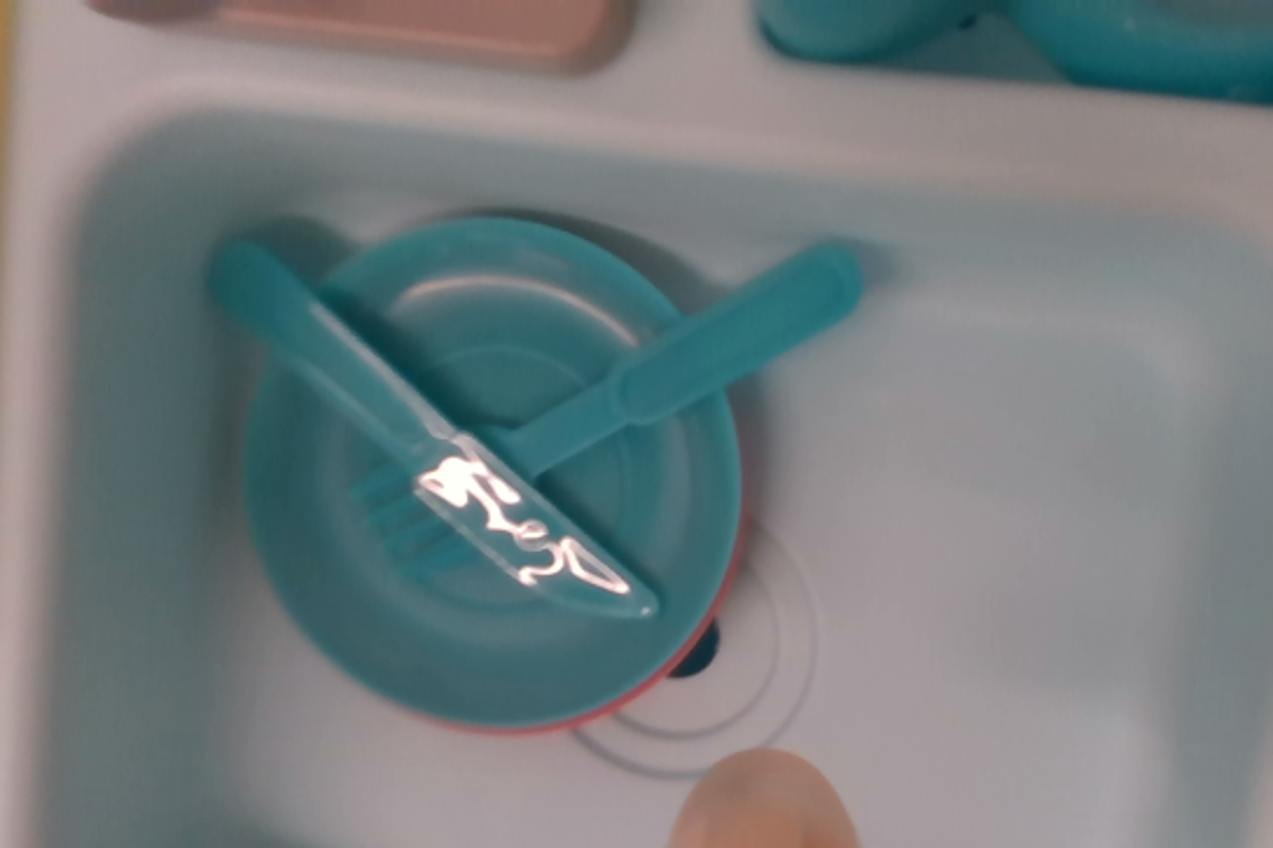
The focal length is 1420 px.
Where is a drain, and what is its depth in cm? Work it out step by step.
Location: (734, 694)
Edge pixels: (644, 771), (805, 589)
Apparent size = sqrt((805 - 644)^2 + (771 - 589)^2) = 243 px
Physical size ≈ 5.1 cm
Distance = focal length * physical size / apparent size = 1420 * 5.1 / 243 = 29.8 cm
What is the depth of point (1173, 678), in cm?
27.7
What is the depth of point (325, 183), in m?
0.268
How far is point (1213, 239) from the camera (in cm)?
22.2
